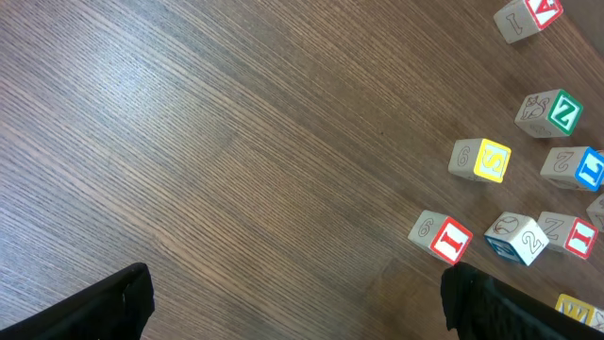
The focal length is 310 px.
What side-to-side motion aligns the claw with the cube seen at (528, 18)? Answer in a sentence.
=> The lateral shift required before the jaws line up with the cube seen at (528, 18) is 0.188 m right.
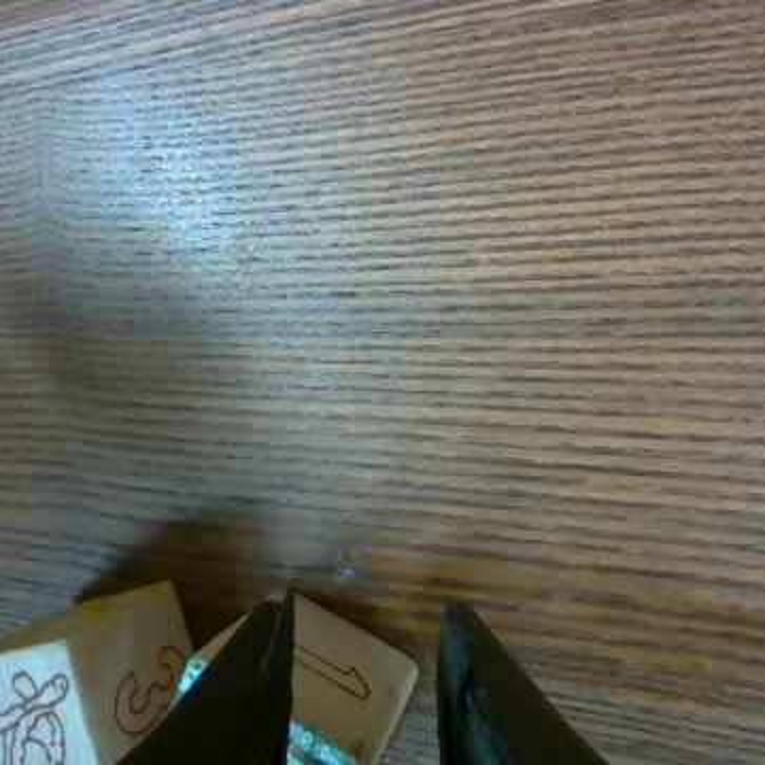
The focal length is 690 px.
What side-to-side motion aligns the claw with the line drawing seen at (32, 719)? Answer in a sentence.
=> The lateral shift required before the jaws line up with the line drawing seen at (32, 719) is 0.055 m left.
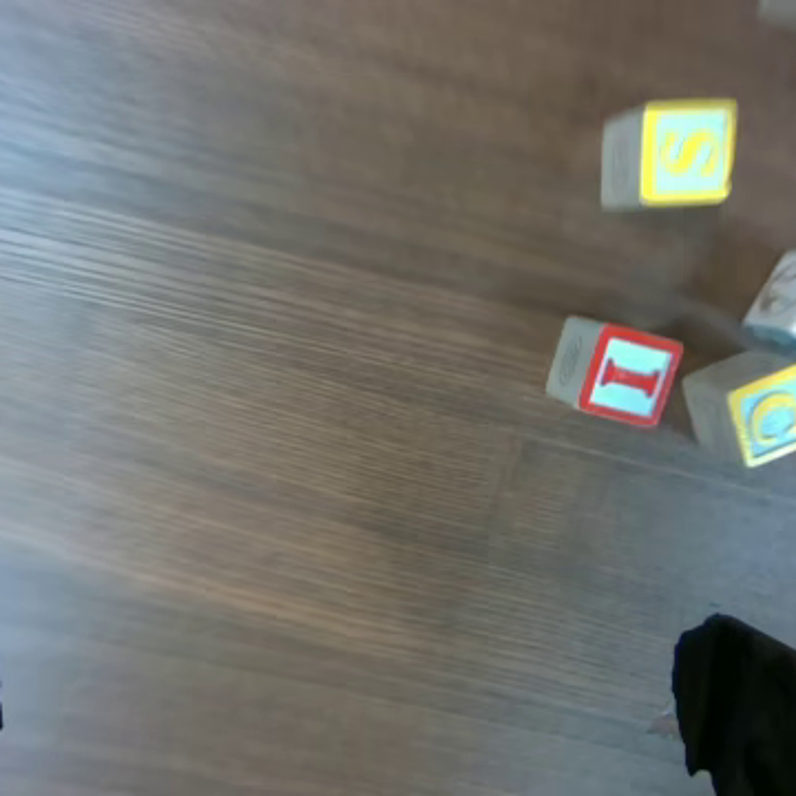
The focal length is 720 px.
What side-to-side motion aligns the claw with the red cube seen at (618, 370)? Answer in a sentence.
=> The lateral shift required before the jaws line up with the red cube seen at (618, 370) is 0.089 m right.
